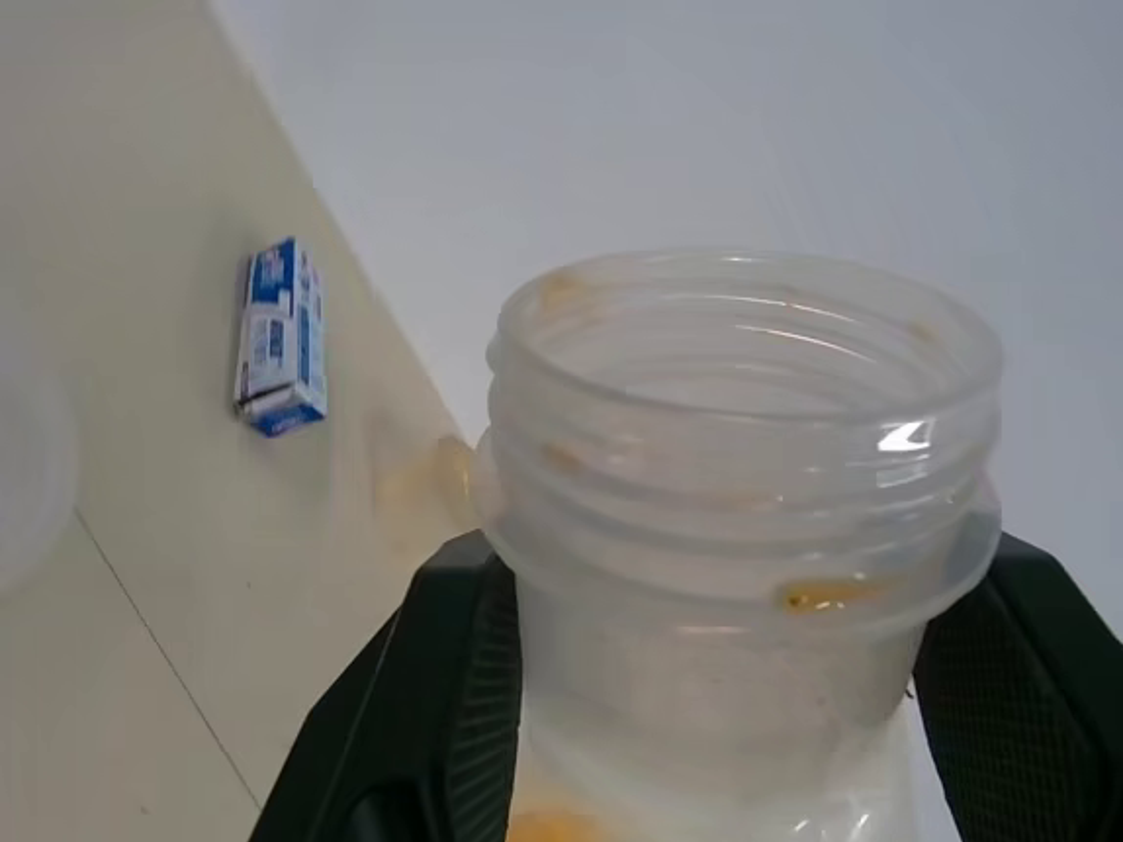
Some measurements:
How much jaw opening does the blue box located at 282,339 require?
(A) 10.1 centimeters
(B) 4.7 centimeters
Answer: (B) 4.7 centimeters
